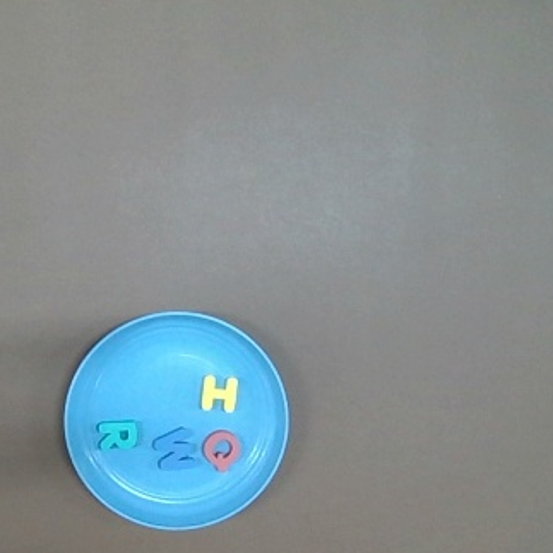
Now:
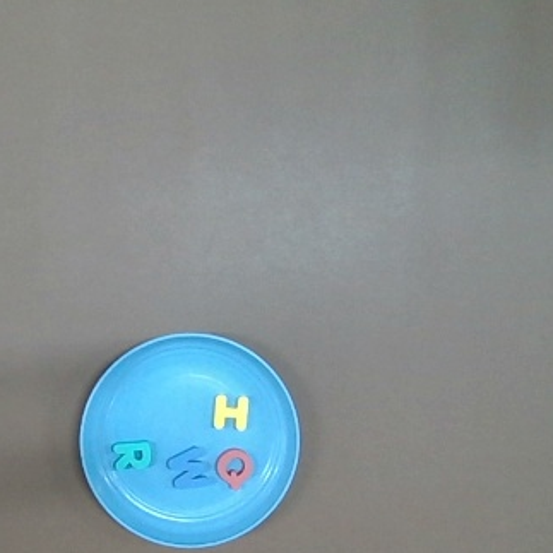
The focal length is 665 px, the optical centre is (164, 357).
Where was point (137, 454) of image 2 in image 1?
[123, 434]
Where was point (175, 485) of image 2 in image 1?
[161, 466]
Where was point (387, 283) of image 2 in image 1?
[383, 265]
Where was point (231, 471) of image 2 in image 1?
[218, 453]
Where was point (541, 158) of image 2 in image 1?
[545, 140]
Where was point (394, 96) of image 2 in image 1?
[397, 71]
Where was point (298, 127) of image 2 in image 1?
[297, 101]
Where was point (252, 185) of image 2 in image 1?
[247, 160]
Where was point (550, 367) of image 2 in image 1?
[545, 355]
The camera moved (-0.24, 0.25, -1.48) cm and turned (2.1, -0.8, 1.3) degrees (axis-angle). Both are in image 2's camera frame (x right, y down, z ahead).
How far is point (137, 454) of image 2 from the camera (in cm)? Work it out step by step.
Match in image 1: (123, 434)
Lens distortion: small
With the camera's turn undone = (123, 434) rotated by (-2.1, 0.8, -1.3) degrees = (134, 460)
Disparity in y = 460 - 454 = 6 px, too small to triangulate
Depth by eye ≈ 61.3 cm
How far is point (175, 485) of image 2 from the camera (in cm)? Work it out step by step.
Match in image 1: (161, 466)
Lens distortion: small
With the camera's turn undone = (161, 466) rotated by (-2.1, 0.8, -1.3) degrees = (173, 491)
Disparity in y = 491 - 485 = 6 px, too small to triangulate
Depth by eye ≈ 61.7 cm
